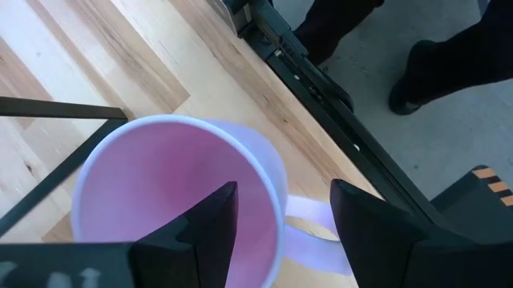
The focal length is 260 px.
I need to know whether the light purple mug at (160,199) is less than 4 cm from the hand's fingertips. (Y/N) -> N
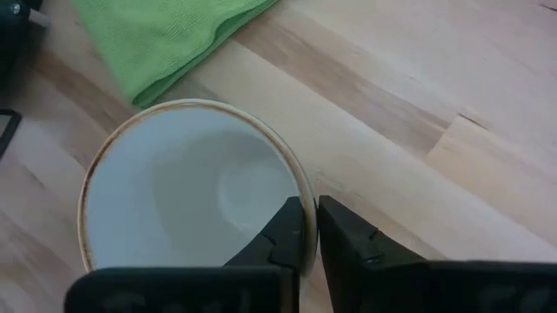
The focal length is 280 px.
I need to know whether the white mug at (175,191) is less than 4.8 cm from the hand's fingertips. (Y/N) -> N
